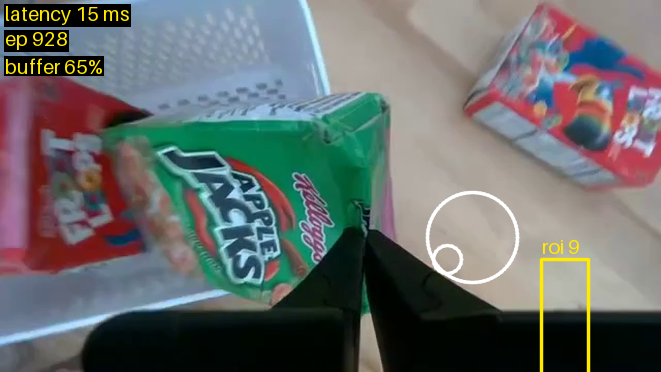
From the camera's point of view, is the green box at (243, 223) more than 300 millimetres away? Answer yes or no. no
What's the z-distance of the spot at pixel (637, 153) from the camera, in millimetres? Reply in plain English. 208 millimetres or so.
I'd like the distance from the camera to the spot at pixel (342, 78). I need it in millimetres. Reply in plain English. It's 250 millimetres away.
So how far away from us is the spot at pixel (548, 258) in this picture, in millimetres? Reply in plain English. Looks like 244 millimetres.
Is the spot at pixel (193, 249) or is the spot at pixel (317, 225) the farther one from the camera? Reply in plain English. The farther one is the spot at pixel (193, 249).
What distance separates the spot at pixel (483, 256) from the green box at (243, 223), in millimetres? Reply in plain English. Roughly 188 millimetres.
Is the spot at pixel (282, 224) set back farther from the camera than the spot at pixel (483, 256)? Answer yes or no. no
